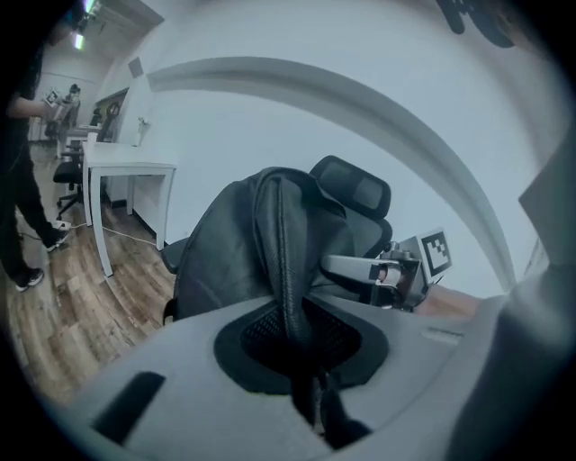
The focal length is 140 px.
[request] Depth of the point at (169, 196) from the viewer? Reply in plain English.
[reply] 81.5 cm from the camera.
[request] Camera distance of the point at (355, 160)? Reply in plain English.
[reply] 59.3 cm or so.
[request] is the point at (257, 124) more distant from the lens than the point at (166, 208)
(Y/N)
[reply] N
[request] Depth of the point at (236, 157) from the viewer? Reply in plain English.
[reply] Depth: 68.3 cm.
